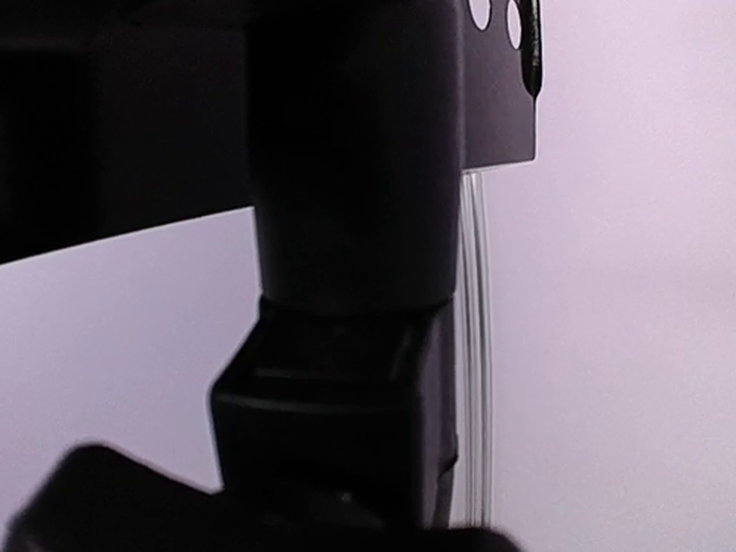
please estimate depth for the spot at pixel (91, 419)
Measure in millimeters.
488 mm

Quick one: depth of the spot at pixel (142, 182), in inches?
2.6 in

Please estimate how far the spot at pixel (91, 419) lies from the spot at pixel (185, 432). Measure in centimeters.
11.3 cm

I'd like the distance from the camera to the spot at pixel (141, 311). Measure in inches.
20.2 in

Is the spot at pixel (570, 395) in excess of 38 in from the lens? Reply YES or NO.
NO

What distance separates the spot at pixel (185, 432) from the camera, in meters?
0.543 m

